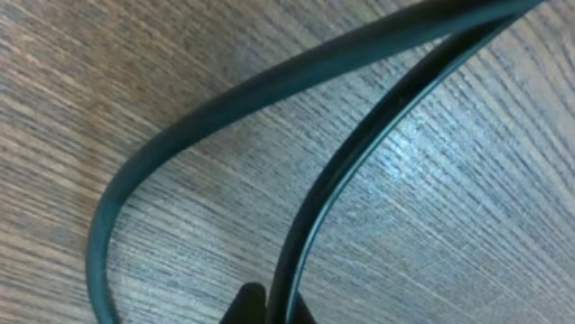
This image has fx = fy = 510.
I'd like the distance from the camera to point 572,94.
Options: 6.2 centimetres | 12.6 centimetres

12.6 centimetres

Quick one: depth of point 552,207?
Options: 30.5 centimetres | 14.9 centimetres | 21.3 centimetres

14.9 centimetres

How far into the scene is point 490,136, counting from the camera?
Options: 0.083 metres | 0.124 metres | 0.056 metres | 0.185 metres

0.124 metres

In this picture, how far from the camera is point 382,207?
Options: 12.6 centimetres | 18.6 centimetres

12.6 centimetres

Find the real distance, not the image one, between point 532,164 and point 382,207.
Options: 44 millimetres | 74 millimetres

44 millimetres

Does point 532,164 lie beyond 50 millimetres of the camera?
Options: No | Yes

Yes

